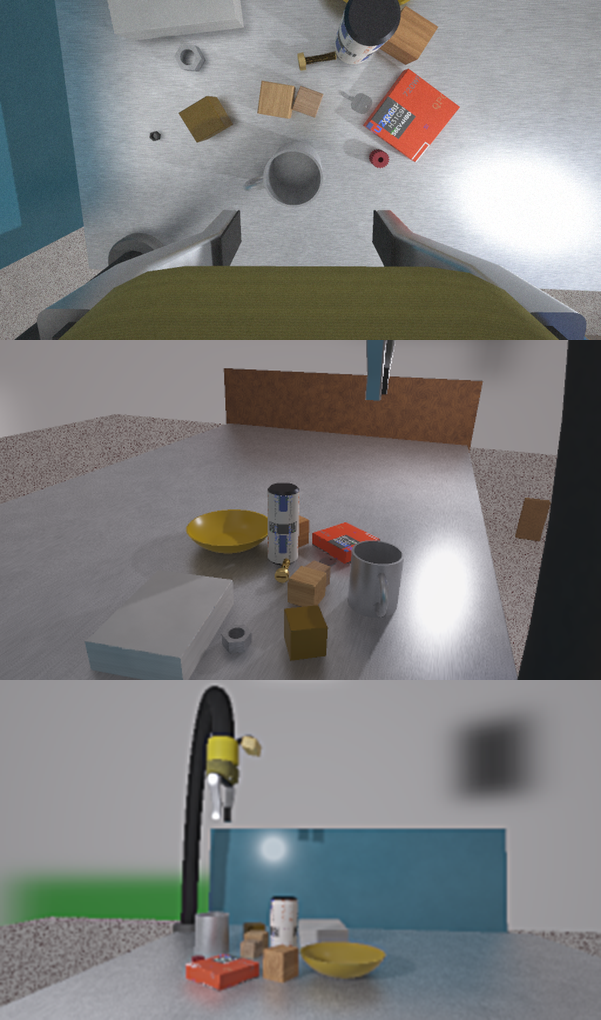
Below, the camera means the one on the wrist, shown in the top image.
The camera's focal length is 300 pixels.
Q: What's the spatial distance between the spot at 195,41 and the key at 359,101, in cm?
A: 24.4 cm
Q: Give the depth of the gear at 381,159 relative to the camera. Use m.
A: 0.426 m
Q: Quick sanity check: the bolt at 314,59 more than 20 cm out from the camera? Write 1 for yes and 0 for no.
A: 1
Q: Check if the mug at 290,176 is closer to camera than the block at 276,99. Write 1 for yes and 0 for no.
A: 0
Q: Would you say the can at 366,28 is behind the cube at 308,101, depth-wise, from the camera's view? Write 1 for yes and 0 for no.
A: 0
